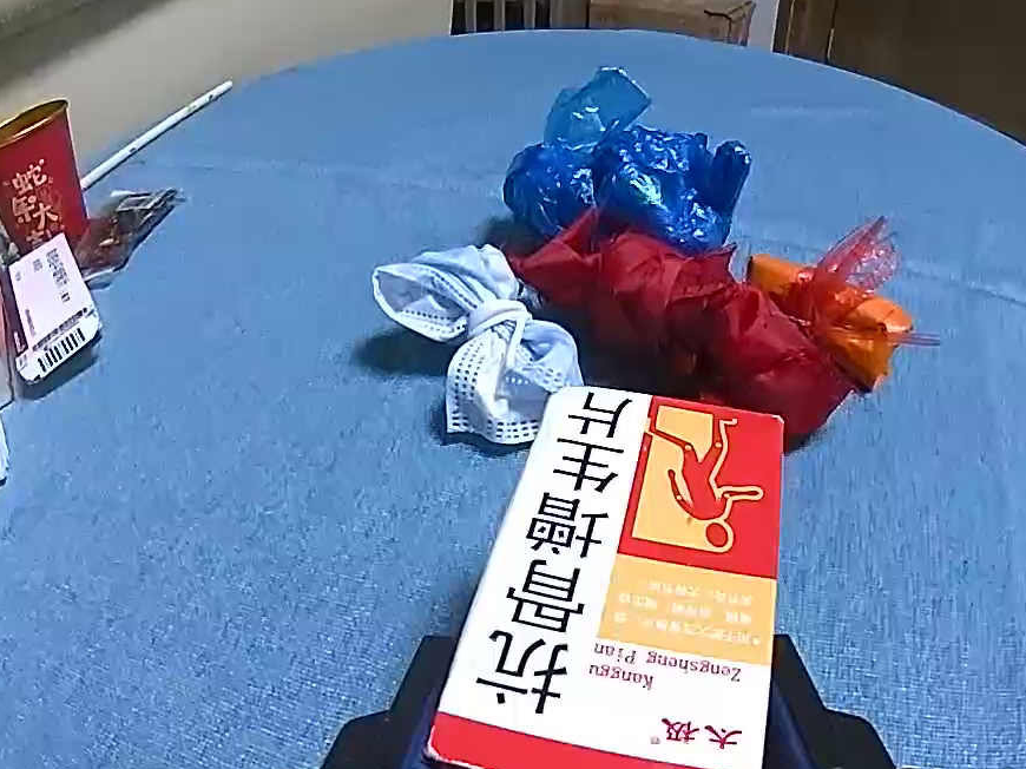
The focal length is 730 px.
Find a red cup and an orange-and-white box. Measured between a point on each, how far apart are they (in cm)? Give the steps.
Red cup: at (26, 157), depth: about 28.3 cm
Orange-and-white box: at (597, 731), depth: about 9.5 cm
Offset in the image plane: about 38.2 cm
Depth offset = 28.3 - 9.5 = 18.8 cm
Total distance = sqrt(offset in the image plane^2 + depth offset^2) = sqrt(38.2^2 + 18.8^2) = 42.6 cm
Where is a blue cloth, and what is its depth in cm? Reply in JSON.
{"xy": [223, 540], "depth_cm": 20.5}
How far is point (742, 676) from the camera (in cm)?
10.2
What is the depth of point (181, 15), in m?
0.479
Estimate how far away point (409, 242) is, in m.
0.327
